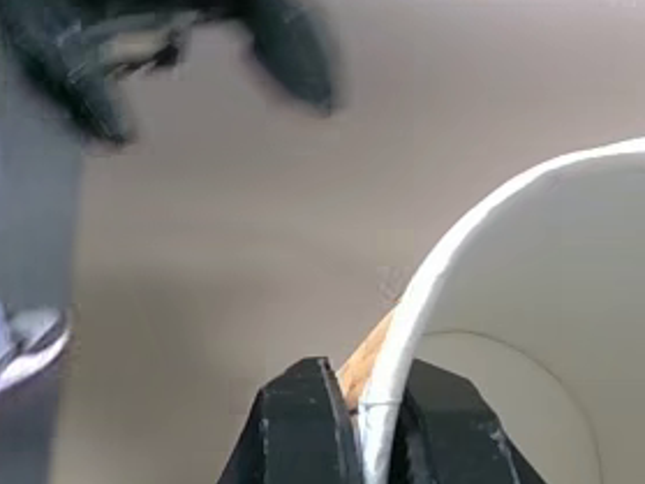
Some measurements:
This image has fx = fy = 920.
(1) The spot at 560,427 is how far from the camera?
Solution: Depth: 0.140 m.
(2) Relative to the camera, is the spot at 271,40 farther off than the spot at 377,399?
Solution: yes
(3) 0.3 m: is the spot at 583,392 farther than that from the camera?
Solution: no
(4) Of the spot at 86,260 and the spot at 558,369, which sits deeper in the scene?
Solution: I think the spot at 86,260.
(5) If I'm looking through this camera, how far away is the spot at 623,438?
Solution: Its depth is about 0.138 m.
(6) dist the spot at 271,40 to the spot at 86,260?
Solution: Looks like 0.201 m.
